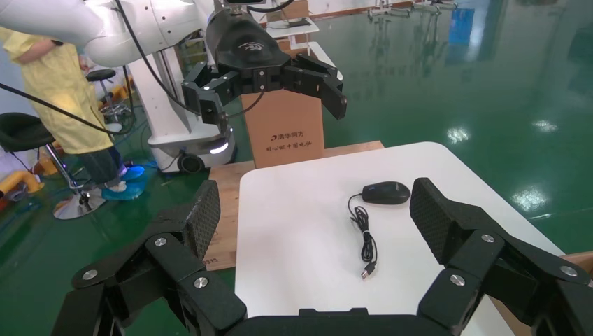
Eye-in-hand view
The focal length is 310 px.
nearest pick (the spot at pixel (106, 215), the black mouse at (386, 192)): the black mouse at (386, 192)
measured depth of the spot at pixel (40, 302): 159 cm
tall carton (x, y): (283, 134)
camera depth of the spot at pixel (355, 260): 56 cm
